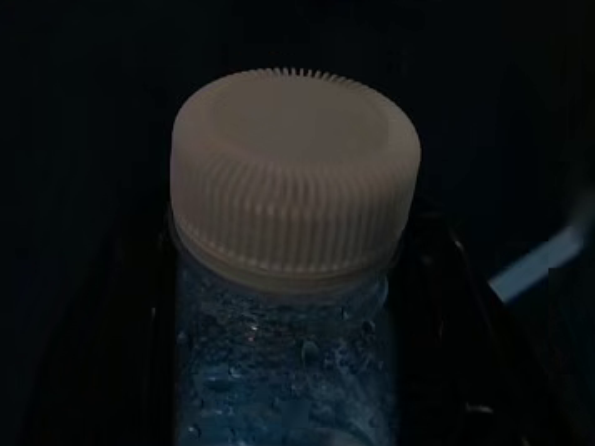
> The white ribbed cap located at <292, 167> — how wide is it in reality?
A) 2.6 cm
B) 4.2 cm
A
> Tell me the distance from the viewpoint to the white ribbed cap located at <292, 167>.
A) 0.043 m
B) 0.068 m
B
